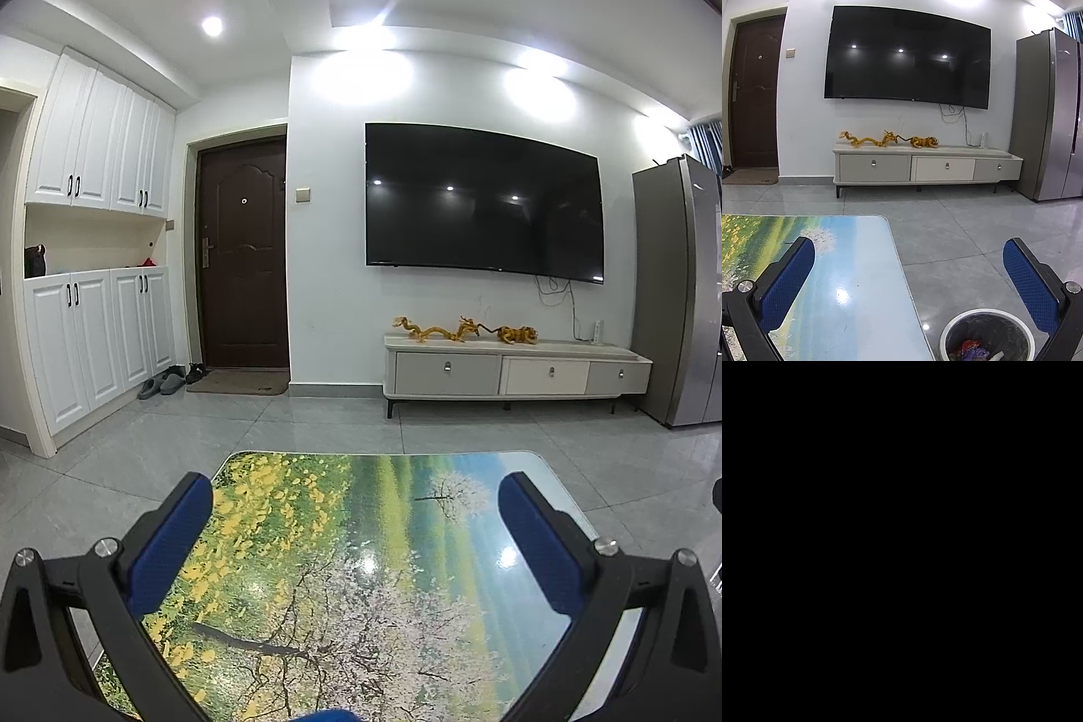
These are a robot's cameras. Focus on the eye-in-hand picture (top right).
camera depth of the trash seen at (978, 360) = 0.47 metres
pixel (988, 115) or the bin seen at (1025, 327) in front = the bin seen at (1025, 327)
estimated depth of the tabletop seen at (854, 308) = 0.31 metres
estimated 3D distance, the trash seen at (978, 360) to the bin seen at (1025, 327) = 0.18 metres
true distance pixel (973, 73) to pixel (1018, 1) = 1.32 metres
estimated depth of pixel (1016, 137) = 2.15 metres
deeper of pixel (927, 238) and pixel (1018, 1) = pixel (1018, 1)
pixel (1075, 256) depth value = 1.07 metres
